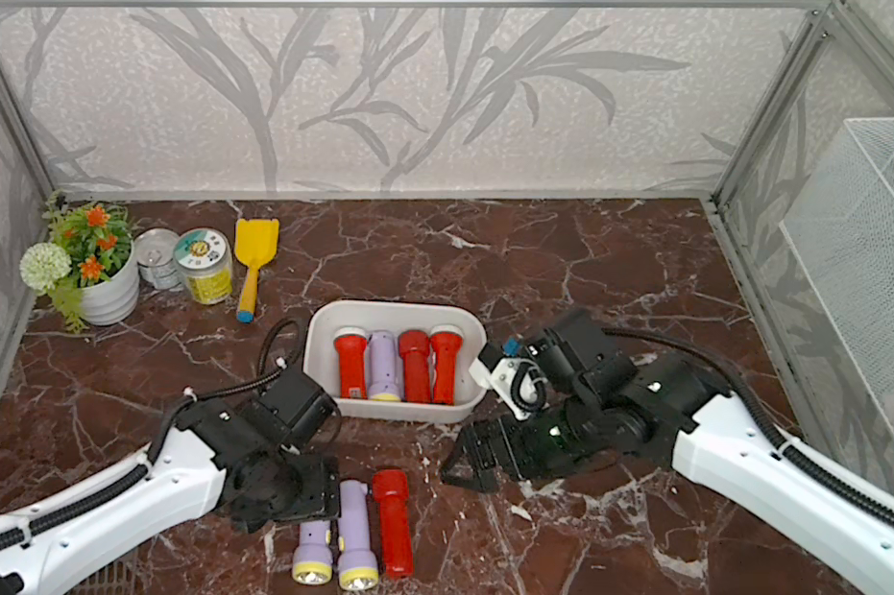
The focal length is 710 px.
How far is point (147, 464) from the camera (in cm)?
52.5
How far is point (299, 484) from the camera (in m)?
0.732
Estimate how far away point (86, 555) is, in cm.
48.0
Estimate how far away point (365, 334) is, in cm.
101.1
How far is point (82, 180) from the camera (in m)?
1.248
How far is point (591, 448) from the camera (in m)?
0.648
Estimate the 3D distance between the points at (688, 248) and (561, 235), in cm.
20.9
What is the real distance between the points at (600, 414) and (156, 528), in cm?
36.8
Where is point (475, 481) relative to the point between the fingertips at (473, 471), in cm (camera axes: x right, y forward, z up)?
-1.2, -8.7, 1.7
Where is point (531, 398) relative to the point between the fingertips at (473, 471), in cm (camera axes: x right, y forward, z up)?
4.8, -5.8, 9.1
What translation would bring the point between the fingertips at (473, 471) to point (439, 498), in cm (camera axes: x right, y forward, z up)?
-2.3, 13.0, -7.3
